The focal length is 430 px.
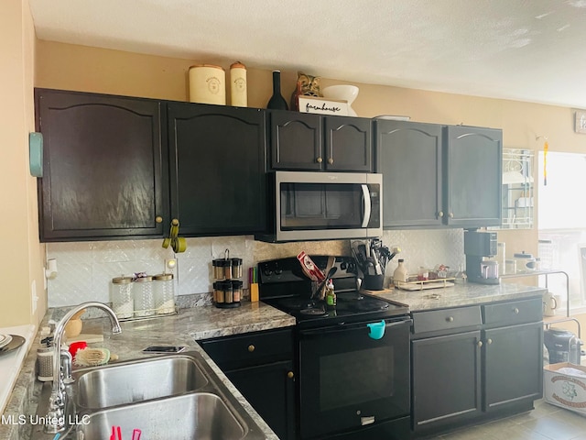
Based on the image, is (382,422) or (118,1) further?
(382,422)

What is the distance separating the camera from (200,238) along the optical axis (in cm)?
281

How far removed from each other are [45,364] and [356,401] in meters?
1.70

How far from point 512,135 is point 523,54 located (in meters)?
1.39

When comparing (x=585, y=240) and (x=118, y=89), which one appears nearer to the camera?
(x=118, y=89)

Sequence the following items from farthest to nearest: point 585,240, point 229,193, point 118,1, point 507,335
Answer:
point 585,240
point 507,335
point 229,193
point 118,1

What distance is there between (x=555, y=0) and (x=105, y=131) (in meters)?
2.31

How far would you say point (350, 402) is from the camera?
8.21ft

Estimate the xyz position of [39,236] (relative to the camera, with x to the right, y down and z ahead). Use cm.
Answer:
(-124, 8, 210)

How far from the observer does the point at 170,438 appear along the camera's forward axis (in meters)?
1.40

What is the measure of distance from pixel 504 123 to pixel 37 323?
3975mm

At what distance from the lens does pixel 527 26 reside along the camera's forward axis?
2.32 metres

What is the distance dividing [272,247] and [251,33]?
1.38 m

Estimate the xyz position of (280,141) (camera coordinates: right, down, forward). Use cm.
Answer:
(-8, -49, 266)

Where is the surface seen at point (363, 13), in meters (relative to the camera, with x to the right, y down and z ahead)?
(0.35, -1.03, 2.13)

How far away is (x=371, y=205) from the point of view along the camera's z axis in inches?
110

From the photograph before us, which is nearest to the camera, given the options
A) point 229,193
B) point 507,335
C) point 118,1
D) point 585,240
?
point 118,1

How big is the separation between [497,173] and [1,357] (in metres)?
3.35

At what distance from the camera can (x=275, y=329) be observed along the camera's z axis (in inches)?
92.4

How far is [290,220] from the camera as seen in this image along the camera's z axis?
2580 millimetres

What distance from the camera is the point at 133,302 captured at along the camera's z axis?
2.52 metres

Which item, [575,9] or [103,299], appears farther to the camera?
[103,299]

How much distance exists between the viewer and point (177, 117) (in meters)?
2.39
